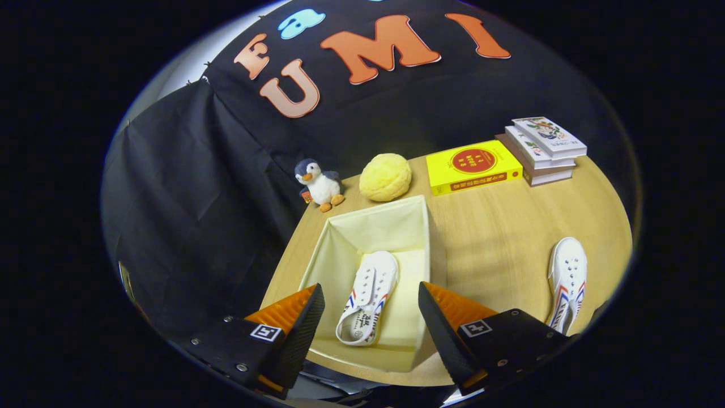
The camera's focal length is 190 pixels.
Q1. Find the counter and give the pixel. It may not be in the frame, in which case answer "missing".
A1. (x=498, y=226)

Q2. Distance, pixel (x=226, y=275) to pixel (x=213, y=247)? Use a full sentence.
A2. As the crow flies, pixel (x=226, y=275) to pixel (x=213, y=247) is 0.166 metres.

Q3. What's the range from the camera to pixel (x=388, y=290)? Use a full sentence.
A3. The range from the camera to pixel (x=388, y=290) is 0.319 metres.

